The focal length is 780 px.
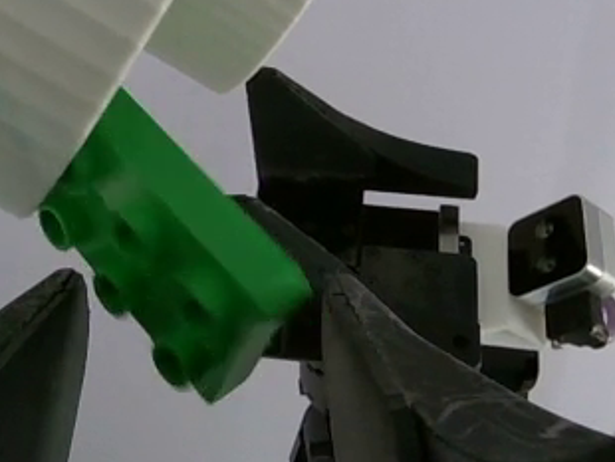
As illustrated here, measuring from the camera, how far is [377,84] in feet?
2.32

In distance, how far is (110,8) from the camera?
0.318 feet

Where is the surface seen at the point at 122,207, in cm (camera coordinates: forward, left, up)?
(12.1, 2.9, 0.4)

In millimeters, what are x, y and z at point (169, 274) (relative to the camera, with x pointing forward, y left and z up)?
(123, 22, -7)

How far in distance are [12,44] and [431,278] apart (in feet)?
0.84

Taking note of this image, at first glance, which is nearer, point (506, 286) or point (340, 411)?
point (340, 411)

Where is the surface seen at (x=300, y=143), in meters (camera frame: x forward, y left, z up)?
(0.341, 0.003, 0.038)

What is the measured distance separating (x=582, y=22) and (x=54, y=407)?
70.2cm

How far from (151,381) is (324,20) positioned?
0.38m

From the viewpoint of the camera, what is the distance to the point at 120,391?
762 mm

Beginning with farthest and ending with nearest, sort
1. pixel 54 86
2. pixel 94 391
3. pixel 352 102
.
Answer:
pixel 94 391 → pixel 352 102 → pixel 54 86

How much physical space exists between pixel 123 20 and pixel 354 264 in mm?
248

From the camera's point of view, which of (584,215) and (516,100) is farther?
(516,100)

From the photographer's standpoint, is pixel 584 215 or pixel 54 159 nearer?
pixel 54 159

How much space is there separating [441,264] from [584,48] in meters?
0.47

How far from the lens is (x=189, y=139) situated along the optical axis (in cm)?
69.4

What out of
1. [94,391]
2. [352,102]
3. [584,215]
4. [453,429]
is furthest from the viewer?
[94,391]

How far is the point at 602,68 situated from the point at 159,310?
70.1cm

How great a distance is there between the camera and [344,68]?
0.70 metres

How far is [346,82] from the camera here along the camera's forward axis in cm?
70.2

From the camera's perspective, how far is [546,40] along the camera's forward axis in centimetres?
72.1

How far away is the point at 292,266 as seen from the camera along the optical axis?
0.13m

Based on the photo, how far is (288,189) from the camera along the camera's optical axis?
1.186ft
